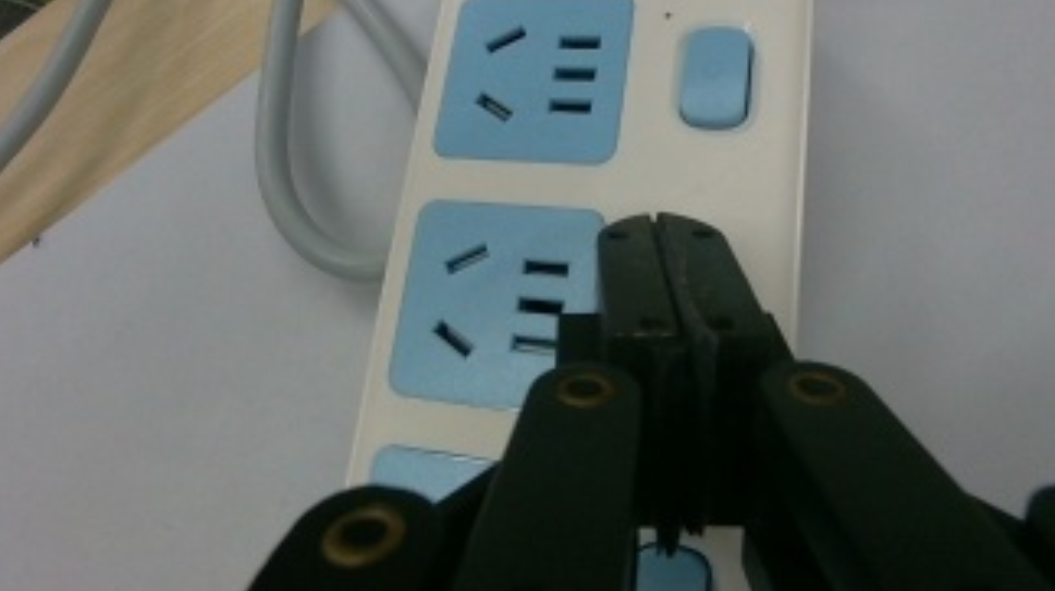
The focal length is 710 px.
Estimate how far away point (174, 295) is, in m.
0.168
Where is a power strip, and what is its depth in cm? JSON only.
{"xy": [752, 177], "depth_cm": 11.6}
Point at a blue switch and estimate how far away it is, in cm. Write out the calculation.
Pixel: (713, 76)
Edges: (680, 75), (749, 80)
Size in the image = √((749 - 680)² + (80 - 75)²) = 69 px
Actual size ≈ 1.2 cm
Distance = focal length × actual size / size in the image = 710 × 1.2 / 69 = 12.3 cm
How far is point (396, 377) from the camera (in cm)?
11.9
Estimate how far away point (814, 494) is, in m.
0.059
